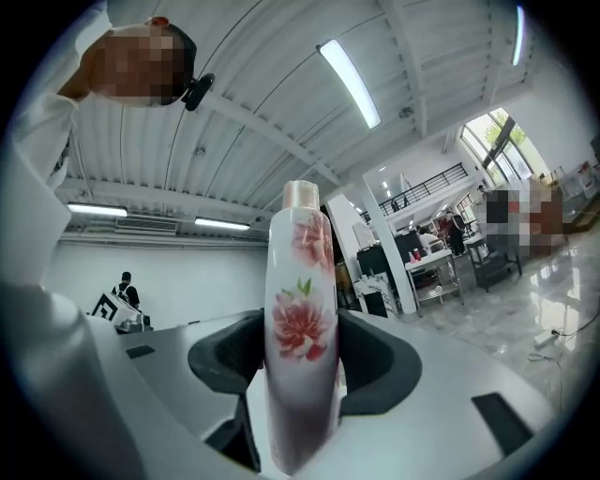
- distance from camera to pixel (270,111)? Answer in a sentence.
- The z-distance from the camera to pixel (270,111) is 131 cm.
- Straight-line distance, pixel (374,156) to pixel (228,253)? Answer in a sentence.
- Going straight from pixel (374,156) to pixel (228,253) covers 446 cm.
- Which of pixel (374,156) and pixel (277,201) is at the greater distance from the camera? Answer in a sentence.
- From the camera's viewpoint, the farther of pixel (374,156) and pixel (277,201) is pixel (277,201).
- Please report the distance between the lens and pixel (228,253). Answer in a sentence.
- Pixel (228,253) has a depth from the camera of 396 cm.
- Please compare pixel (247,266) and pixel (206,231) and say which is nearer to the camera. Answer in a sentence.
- Between pixel (247,266) and pixel (206,231), the lens is nearest to pixel (206,231).
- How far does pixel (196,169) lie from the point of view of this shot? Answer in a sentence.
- Pixel (196,169) sits 171 cm from the camera.
